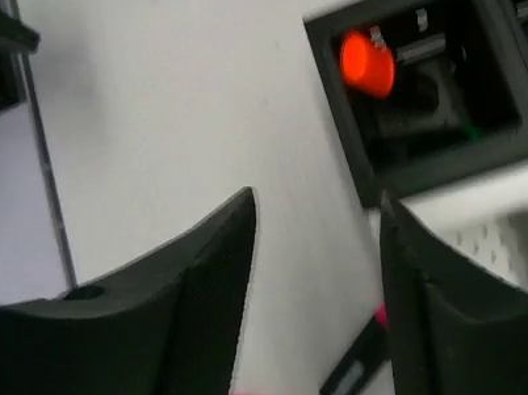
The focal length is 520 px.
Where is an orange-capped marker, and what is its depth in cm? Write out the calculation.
Location: (367, 62)
Edges: (356, 87), (377, 46)
Span in the image = √((377 - 356)² + (87 - 46)²) = 46 px
True span ≈ 2.5 cm
Depth = focal length · true span / span in the image = 520 · 2.5 / 46 = 28.3 cm
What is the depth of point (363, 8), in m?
0.27
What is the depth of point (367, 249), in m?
0.38
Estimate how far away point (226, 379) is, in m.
0.11
